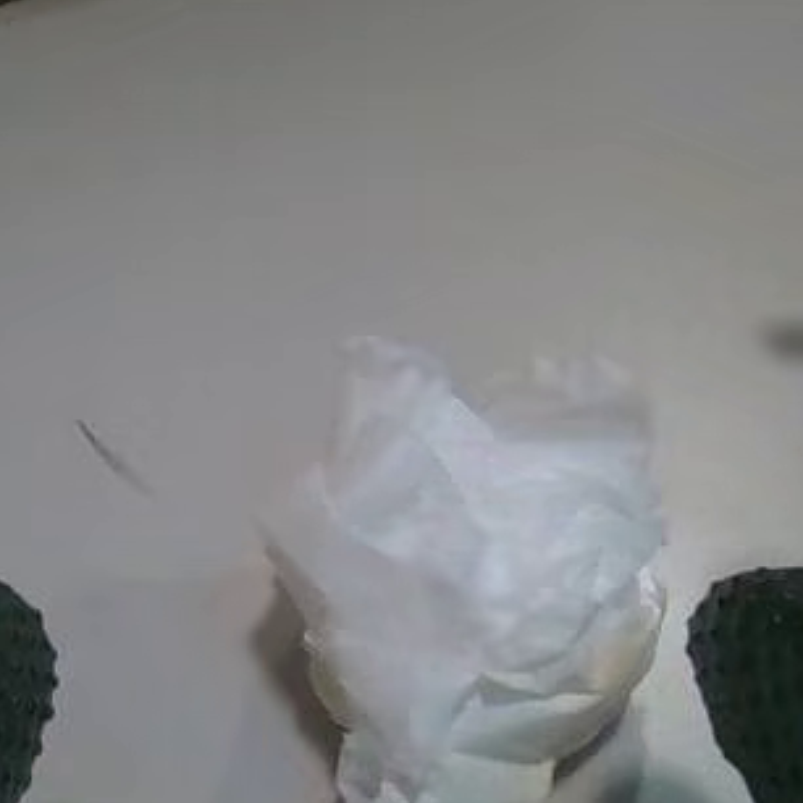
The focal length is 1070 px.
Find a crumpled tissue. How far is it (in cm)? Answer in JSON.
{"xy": [481, 599], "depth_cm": 11.6}
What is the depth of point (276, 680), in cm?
15.3
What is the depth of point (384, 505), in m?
0.12
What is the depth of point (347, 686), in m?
0.12
